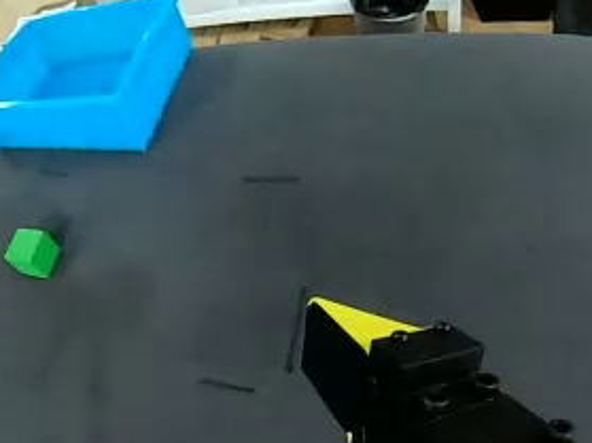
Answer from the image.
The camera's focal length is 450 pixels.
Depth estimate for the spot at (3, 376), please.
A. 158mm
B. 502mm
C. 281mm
C
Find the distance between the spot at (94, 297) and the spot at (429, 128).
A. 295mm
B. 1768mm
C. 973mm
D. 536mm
A
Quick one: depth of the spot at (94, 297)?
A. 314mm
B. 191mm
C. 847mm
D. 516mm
A
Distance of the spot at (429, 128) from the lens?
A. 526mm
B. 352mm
B
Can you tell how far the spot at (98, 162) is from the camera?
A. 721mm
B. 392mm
B
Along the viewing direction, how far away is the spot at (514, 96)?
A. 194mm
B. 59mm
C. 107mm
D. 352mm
D
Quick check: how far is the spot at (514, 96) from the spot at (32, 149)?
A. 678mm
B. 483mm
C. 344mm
B
